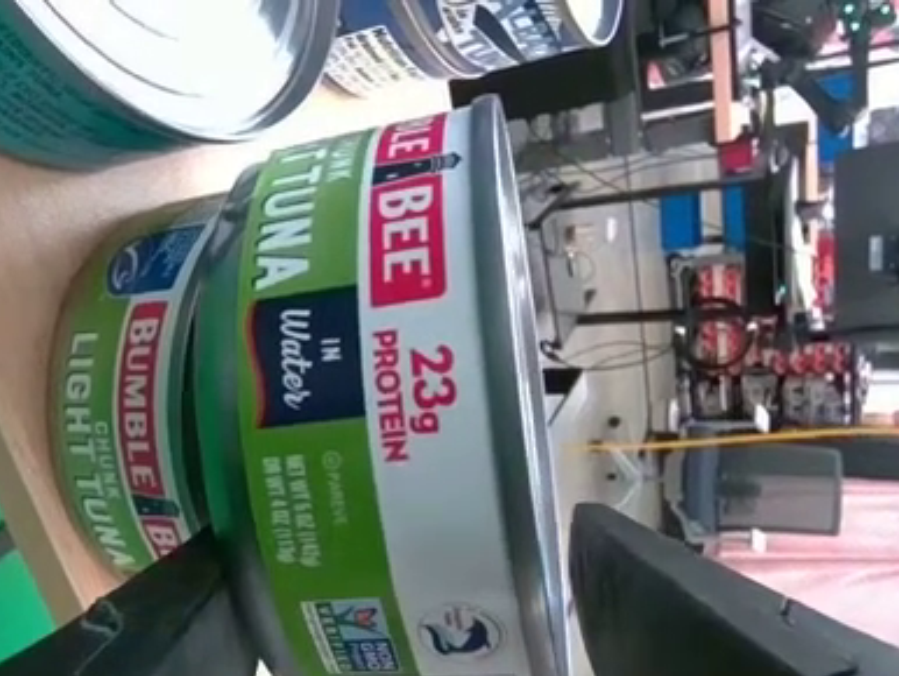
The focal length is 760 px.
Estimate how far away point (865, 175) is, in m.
2.50
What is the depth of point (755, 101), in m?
2.56
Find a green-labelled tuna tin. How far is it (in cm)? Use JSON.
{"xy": [122, 427], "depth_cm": 11.4}
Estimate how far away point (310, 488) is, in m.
0.09
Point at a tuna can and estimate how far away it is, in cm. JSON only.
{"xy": [371, 399], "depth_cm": 8.6}
